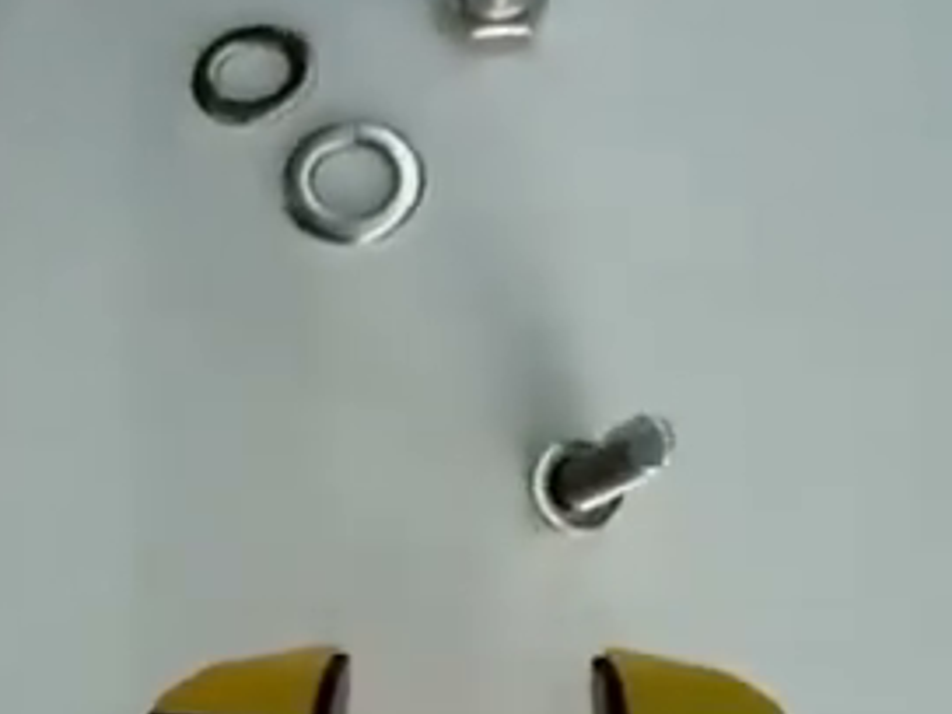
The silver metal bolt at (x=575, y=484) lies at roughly 5.7 in from the camera.
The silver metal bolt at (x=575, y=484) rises 2.3 in from the table.
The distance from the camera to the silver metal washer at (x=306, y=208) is 7.1 in.
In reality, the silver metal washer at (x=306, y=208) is 1.4 in wide.
